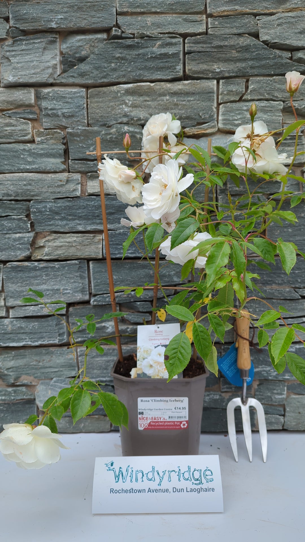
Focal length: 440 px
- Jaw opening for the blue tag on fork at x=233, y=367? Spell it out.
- Six centimetres
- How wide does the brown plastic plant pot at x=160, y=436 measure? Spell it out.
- Twenty centimetres
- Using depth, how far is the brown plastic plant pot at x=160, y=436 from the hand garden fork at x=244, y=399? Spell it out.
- Twenty centimetres
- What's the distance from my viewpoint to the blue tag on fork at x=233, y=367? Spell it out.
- Ninety-two centimetres
